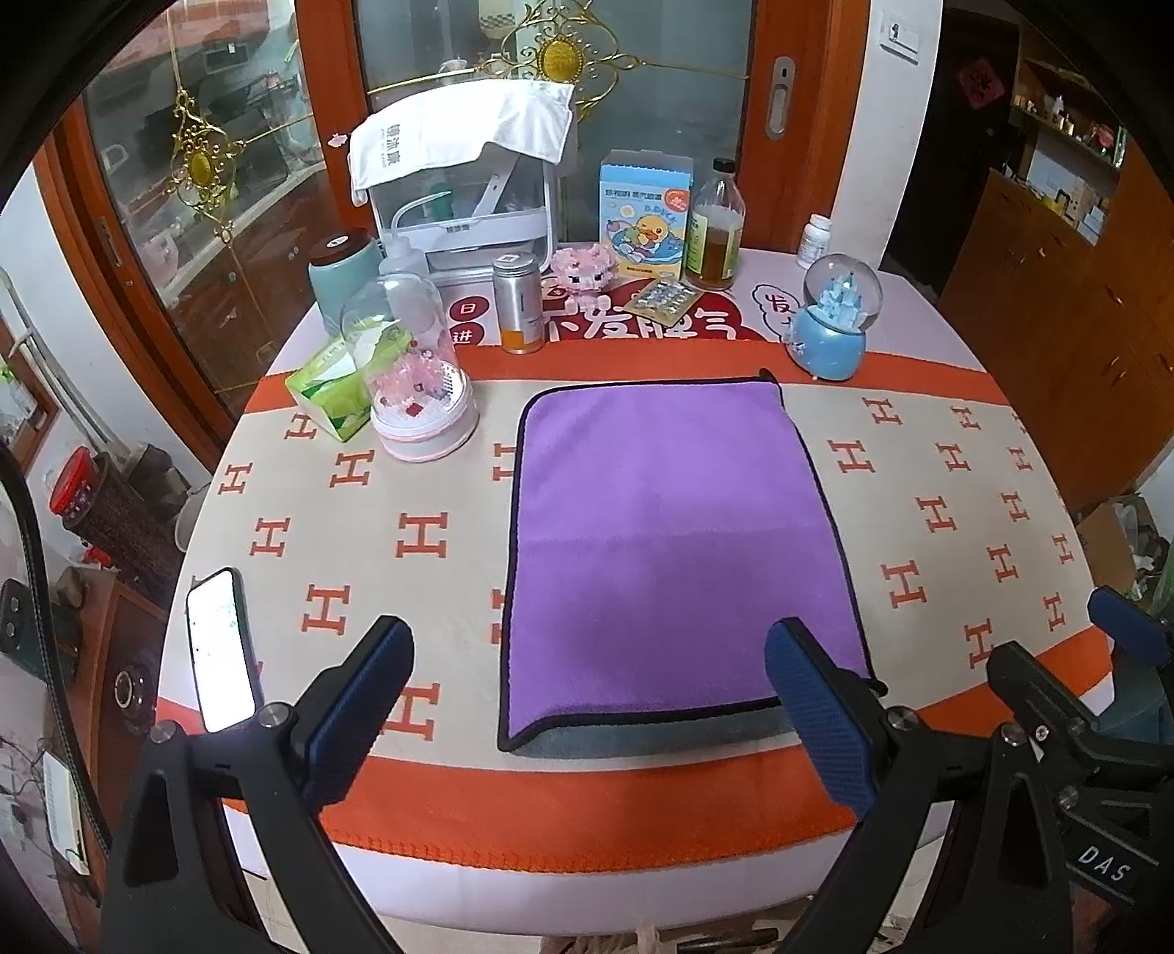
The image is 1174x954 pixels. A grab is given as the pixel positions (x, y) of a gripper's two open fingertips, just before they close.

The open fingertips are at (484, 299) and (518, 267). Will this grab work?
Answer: Yes

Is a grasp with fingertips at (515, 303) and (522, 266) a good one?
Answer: Yes

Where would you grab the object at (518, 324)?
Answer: [[486, 290], [549, 282]]

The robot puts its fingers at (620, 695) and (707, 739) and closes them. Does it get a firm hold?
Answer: No

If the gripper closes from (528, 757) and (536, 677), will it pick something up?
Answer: No

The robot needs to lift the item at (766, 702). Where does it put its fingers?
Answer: [[638, 700], [641, 739]]

